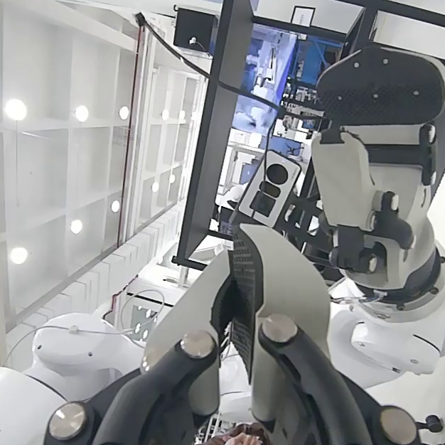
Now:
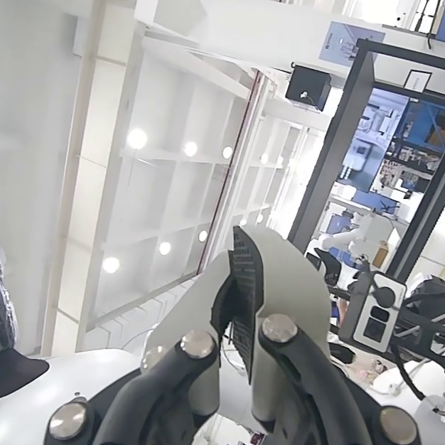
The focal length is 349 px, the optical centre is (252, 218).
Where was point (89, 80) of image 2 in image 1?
out of view
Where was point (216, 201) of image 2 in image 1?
[122, 167]
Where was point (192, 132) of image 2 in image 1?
[80, 94]
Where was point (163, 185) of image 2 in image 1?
[57, 159]
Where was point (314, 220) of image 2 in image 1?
[216, 170]
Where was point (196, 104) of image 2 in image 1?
[78, 62]
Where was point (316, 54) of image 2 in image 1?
out of view
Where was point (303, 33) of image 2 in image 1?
out of view
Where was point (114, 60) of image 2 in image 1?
out of view
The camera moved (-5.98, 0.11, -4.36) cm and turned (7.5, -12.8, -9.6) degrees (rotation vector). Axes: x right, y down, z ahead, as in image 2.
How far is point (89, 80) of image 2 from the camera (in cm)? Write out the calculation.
Same point in image 1: out of view, so can't triangulate
Depth by eye ≈ 288.9 cm
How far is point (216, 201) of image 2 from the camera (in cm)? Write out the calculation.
Same point in image 1: (122, 167)
Lens distortion: small
With the camera's turn undone = (122, 167) rotated by (-7.5, 12.8, 9.6) degrees = (212, 201)
Disparity in x = 212 - 216 = -4 px, too small to triangulate
Depth by eye ≈ 512.3 cm
